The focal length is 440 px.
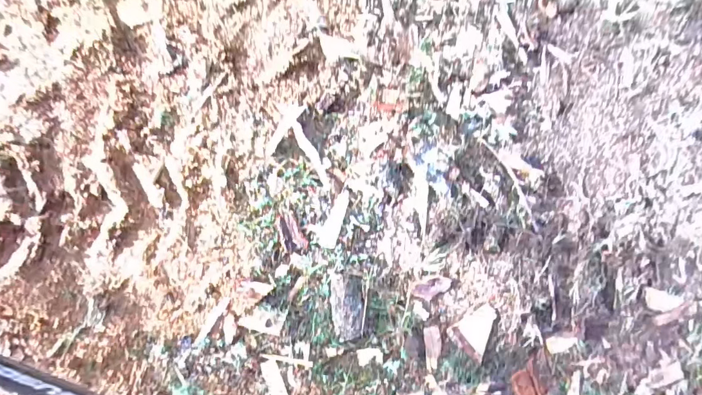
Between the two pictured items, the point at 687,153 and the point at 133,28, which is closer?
the point at 133,28

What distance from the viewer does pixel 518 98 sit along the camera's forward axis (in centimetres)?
120.9

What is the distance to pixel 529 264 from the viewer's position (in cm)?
107.0

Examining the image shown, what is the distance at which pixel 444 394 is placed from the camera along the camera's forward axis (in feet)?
3.411

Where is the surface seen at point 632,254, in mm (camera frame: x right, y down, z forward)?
(739, 154, 1173)

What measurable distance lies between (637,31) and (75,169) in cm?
151.2

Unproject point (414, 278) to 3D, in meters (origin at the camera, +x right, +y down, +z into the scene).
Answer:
(0.149, 0.194, 1.034)

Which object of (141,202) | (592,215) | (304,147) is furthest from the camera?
(592,215)

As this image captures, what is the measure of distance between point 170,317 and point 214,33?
651 millimetres

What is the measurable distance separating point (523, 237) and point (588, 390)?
1.381 feet

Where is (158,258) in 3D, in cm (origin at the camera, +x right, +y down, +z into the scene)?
(-41.3, 13.3, 92.0)

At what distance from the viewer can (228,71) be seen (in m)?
1.016

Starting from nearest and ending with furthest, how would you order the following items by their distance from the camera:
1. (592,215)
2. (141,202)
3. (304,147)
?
(141,202) → (304,147) → (592,215)

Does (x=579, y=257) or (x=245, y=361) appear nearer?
(x=245, y=361)

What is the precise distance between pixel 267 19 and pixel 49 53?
0.483 m

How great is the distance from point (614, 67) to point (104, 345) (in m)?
1.488

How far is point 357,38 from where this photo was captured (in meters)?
1.099

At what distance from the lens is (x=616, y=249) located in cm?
116.2

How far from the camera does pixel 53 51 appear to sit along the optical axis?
37.22 inches

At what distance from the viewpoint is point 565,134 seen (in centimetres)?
123.6

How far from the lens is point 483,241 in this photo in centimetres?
107.2

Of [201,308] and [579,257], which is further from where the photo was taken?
[579,257]

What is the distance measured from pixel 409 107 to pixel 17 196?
87.0 centimetres
